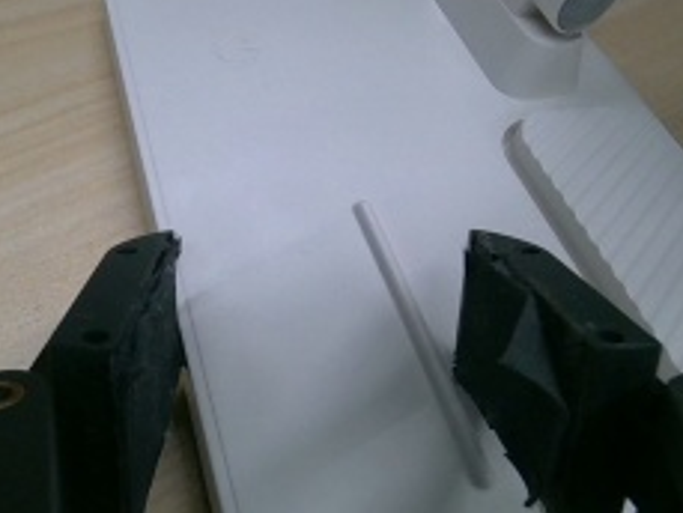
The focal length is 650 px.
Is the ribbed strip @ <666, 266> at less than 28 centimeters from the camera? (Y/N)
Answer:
Y.
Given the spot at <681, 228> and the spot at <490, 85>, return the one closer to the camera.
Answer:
The spot at <681, 228>.
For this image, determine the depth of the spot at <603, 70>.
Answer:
17.2 centimeters.
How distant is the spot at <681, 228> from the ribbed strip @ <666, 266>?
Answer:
1.4 centimeters.
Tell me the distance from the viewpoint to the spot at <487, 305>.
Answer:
9.1 centimeters.
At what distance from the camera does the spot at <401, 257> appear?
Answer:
10.8 centimeters.
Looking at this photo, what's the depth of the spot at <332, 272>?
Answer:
10.2 centimeters.
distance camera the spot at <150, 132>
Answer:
11.0 centimeters.
